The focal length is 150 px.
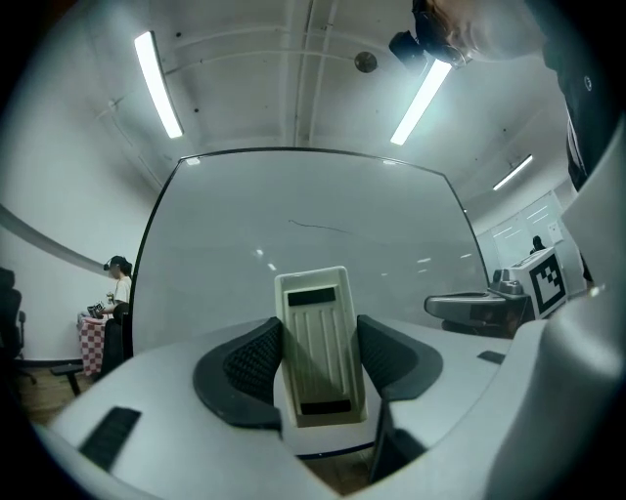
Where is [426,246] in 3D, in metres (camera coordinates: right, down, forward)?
(0.340, -0.004, 0.382)

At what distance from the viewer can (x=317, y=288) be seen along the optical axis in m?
0.095

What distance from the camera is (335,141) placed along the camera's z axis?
6.916 ft

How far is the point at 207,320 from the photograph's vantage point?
25.8cm

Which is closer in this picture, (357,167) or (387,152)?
(357,167)

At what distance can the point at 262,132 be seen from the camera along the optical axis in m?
1.787

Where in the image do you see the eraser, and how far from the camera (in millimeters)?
(315, 338), 83 millimeters

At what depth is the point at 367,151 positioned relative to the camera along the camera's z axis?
2.335 metres

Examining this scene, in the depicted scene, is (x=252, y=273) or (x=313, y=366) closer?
(x=313, y=366)

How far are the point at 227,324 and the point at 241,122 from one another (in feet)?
8.110

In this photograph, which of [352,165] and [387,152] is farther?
[387,152]

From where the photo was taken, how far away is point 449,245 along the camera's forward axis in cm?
39.7

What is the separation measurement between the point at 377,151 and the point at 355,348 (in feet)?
10.225

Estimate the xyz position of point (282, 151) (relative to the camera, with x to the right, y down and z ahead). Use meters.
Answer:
(-0.113, -0.339, 0.459)

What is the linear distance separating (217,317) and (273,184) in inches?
14.70

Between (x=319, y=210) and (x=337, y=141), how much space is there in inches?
95.79

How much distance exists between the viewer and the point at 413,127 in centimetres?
121.2

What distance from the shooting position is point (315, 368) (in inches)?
2.91
